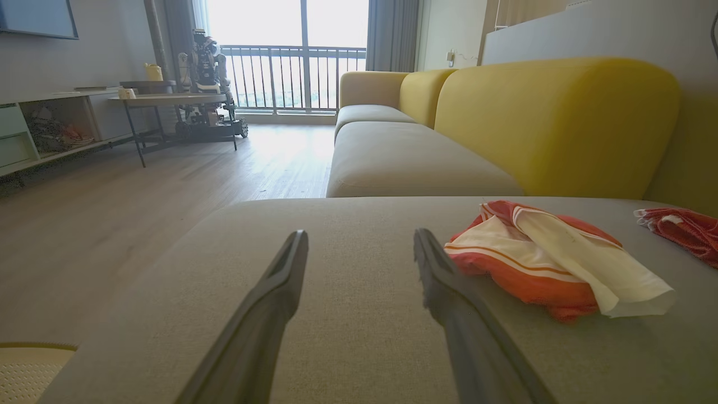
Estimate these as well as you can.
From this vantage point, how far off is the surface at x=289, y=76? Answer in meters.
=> around 3.83 m
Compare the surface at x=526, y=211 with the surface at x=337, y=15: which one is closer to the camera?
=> the surface at x=526, y=211
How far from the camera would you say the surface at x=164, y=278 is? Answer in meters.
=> around 0.34 m
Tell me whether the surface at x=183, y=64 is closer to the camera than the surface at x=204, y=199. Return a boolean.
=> false
